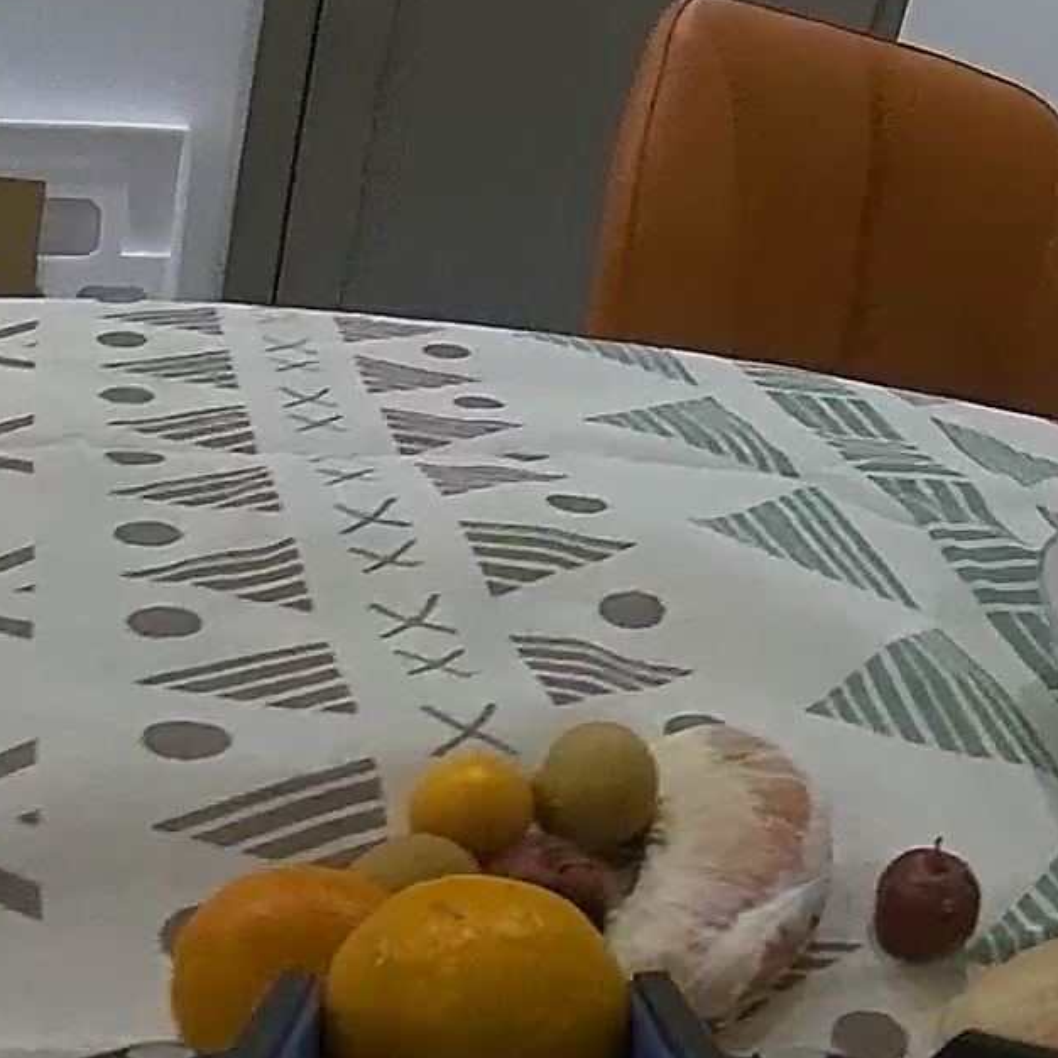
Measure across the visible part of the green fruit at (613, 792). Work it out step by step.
True size ≈ 2.6 cm
Edges: (546, 757), (653, 813)
Size in the image = sqrt((653 - 546)^2 + (813 - 757)^2) = 121 px
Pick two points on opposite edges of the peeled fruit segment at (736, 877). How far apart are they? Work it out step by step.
True size ≈ 3.8 cm
Edges: (646, 855), (823, 899)
Size in the image = sqrt((823 - 646)^2 + (899 - 855)^2) = 182 px
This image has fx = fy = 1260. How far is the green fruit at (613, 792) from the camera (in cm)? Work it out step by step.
Depth = focal length * true size / size in the image = 1260 * 2.6 / 121 = 27.1 cm
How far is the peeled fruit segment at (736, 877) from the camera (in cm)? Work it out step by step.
Depth = focal length * true size / size in the image = 1260 * 3.8 / 182 = 26.3 cm
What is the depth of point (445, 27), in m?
1.479
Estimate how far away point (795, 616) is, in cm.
35.0
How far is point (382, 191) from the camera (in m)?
1.603
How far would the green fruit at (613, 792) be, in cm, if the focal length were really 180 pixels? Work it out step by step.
Depth = focal length * true size / size in the image = 180 * 2.6 / 121 = 3.9 cm
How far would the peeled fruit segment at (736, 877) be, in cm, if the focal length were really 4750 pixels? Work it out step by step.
Depth = focal length * true size / size in the image = 4750 * 3.8 / 182 = 99.2 cm
